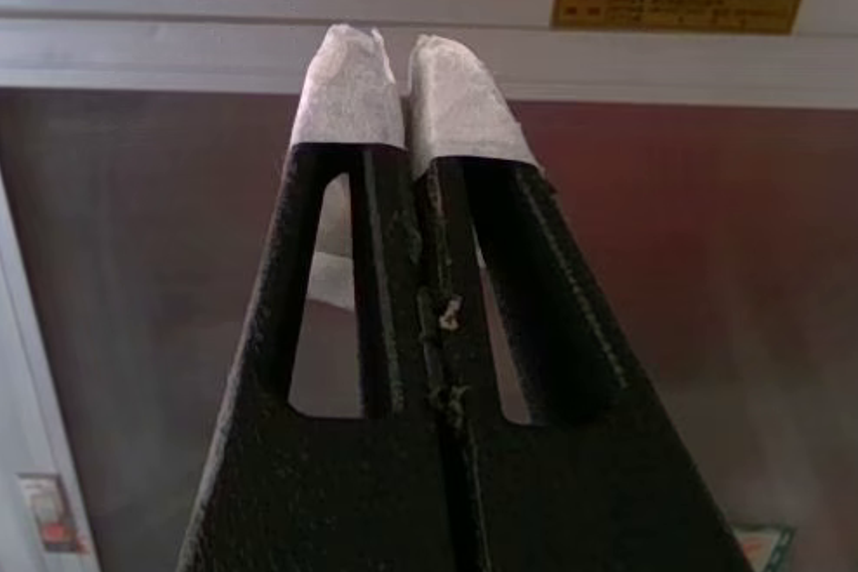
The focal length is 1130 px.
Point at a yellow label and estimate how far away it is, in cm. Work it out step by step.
Position in the image: (676, 4)
Edges: (553, 9), (798, 9)
Apparent size = 798 − 553 = 245 px
Actual size ≈ 8.5 cm
Depth = focal length × actual size / apparent size = 1130 × 8.5 / 245 = 39.2 cm
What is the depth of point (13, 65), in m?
0.44
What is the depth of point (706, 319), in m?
0.50
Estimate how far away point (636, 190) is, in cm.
45.4
